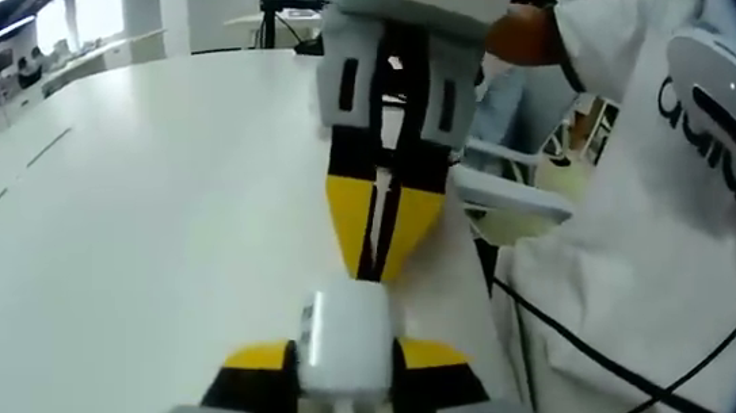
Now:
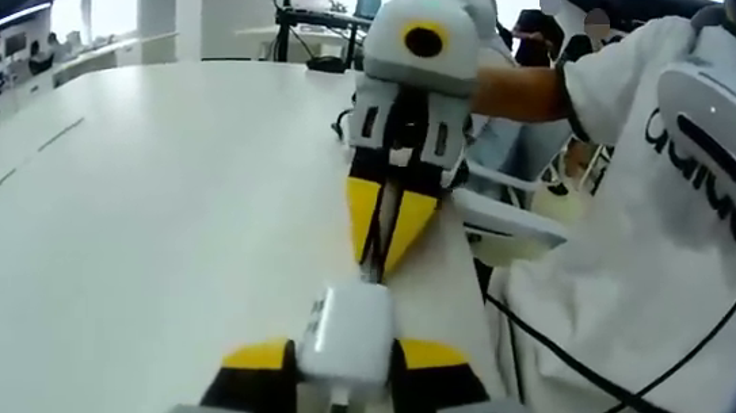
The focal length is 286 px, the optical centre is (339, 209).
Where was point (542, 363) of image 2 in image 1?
[552, 352]
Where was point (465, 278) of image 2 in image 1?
[467, 272]
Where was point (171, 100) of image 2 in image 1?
[158, 100]
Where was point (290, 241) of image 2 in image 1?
[281, 240]
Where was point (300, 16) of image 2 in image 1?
[284, 1]
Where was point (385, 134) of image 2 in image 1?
moved
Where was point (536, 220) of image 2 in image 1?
[540, 195]
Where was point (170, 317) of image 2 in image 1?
[163, 330]
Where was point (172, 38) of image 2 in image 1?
[160, 35]
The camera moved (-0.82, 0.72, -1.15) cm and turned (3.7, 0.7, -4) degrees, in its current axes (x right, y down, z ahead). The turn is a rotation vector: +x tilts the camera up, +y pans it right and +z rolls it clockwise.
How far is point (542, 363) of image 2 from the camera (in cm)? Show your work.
In image 1: (552, 352)
Lens distortion: too large to triangulate
Depth by eye ≈ 18.2 cm
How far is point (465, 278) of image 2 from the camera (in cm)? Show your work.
In image 1: (467, 272)
Lens distortion: too large to triangulate
Depth by eye ≈ 17.8 cm
